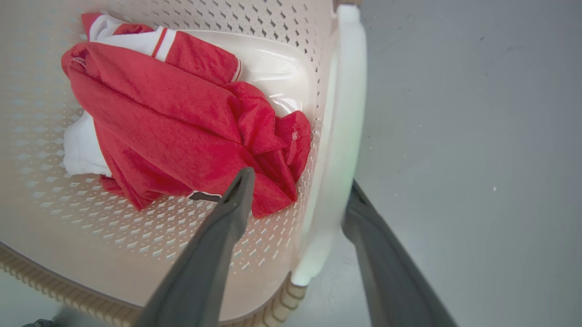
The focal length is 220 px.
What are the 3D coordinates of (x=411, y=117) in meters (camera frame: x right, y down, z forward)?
(0.129, -0.046, 0.234)

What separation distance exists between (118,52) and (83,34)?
0.09 m

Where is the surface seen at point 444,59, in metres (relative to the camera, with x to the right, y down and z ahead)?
(0.155, -0.102, 0.219)

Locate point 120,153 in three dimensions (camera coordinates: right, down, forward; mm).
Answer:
(-157, -7, 206)

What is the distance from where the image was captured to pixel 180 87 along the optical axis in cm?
20.0

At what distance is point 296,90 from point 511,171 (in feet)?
0.78

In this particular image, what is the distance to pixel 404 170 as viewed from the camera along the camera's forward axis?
243 millimetres

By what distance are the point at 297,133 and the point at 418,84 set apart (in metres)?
0.13

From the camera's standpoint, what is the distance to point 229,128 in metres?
0.21

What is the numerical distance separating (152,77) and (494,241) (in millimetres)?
384

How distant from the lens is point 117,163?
0.690 ft

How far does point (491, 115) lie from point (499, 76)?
37 millimetres

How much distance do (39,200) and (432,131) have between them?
1.283 ft

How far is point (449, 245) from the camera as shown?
247 millimetres

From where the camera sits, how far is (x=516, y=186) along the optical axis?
0.22 meters

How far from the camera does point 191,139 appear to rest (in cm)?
20.1

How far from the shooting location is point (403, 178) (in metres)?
0.24

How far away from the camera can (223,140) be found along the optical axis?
0.21 meters
